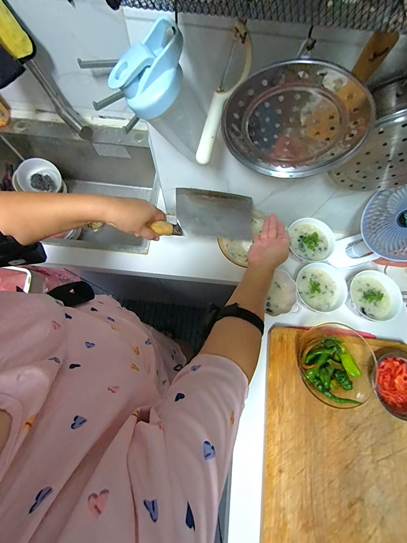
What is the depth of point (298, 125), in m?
0.313
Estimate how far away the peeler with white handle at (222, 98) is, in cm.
29.8
